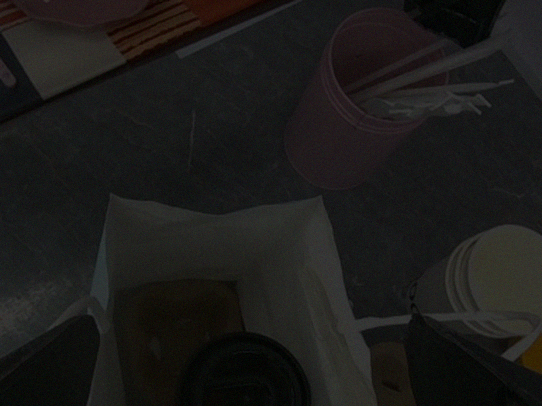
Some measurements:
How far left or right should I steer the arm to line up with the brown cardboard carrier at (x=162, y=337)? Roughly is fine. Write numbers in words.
left eight centimetres
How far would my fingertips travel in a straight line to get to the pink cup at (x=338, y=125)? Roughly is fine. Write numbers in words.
thirty-four centimetres
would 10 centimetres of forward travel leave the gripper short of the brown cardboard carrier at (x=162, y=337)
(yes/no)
yes
